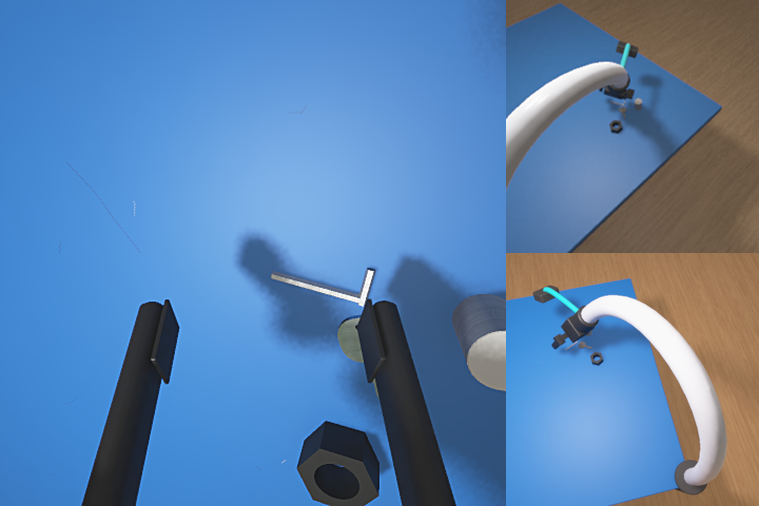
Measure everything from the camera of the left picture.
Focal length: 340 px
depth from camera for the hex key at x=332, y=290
170 mm
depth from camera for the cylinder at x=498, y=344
122 mm
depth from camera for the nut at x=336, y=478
199 mm
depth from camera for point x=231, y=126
167 mm
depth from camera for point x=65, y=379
273 mm
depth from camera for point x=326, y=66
145 mm
